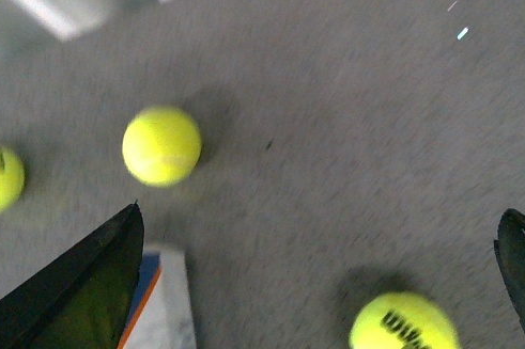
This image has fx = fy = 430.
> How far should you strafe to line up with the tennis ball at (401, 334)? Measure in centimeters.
Right by 6.6 centimeters.
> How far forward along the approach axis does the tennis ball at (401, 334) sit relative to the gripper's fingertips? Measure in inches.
Roughly 3.1 inches.
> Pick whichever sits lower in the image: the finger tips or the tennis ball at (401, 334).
The tennis ball at (401, 334).
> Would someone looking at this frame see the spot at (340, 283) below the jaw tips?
Yes.
